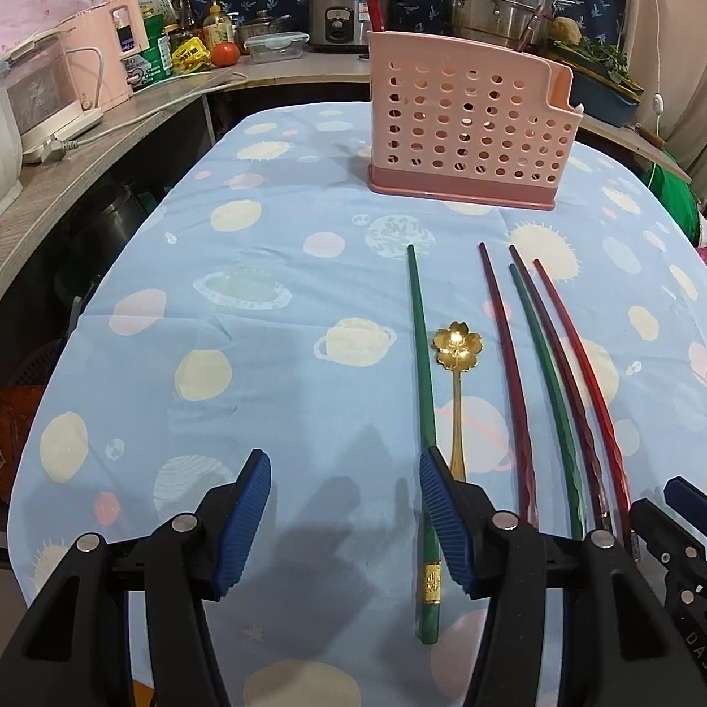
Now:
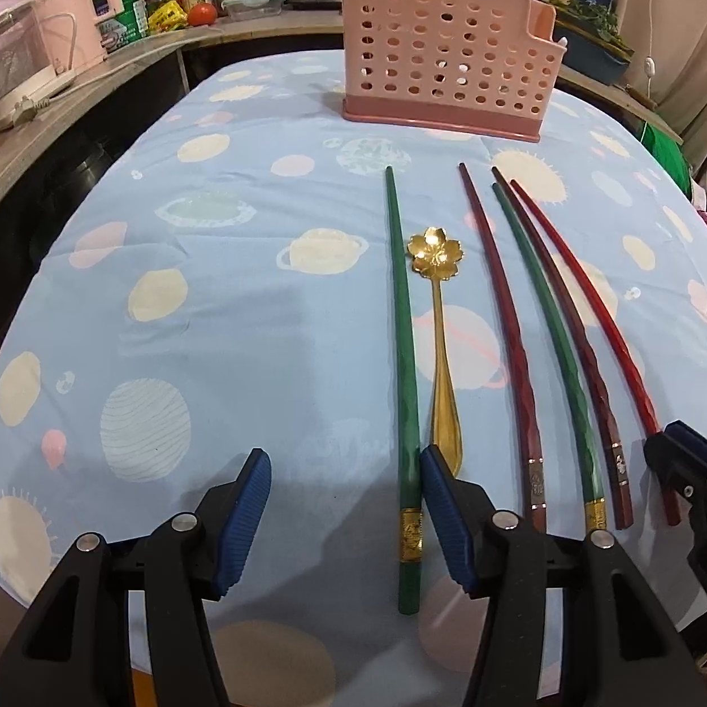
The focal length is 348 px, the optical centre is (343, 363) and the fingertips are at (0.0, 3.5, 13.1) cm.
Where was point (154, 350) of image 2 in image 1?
[203, 429]
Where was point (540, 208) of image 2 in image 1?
[554, 287]
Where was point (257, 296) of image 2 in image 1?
[298, 385]
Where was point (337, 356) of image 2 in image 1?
[370, 444]
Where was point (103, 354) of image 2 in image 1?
[152, 427]
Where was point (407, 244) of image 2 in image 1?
[433, 336]
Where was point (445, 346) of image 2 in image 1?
[461, 434]
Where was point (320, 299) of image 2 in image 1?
[354, 391]
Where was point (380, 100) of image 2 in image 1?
[405, 174]
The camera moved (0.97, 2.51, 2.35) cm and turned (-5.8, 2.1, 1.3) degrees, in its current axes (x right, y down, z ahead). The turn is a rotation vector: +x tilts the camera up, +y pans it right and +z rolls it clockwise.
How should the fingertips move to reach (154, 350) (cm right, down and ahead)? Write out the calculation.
In image 1: (203, 429)
Lens distortion: too large to triangulate
Estimated depth ≈ 14.5 cm
Right of the camera ≈ -8.8 cm
Down from the camera ≈ -0.6 cm
Offset = (right, down, depth) − fingertips = (-8.8, -0.6, 14.5) − (0.0, 3.5, 13.1) = (-8.8, -4.1, 1.4) cm
Between the fingers? no
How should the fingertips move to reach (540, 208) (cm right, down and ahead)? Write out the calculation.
In image 1: (554, 287)
Lens distortion: too large to triangulate
Estimated depth ≈ 19.1 cm
Right of the camera ≈ 13.3 cm
Down from the camera ≈ -10.5 cm
Offset = (right, down, depth) − fingertips = (13.3, -10.5, 19.1) − (0.0, 3.5, 13.1) = (13.3, -14.0, 6.0) cm
Between the fingers? no
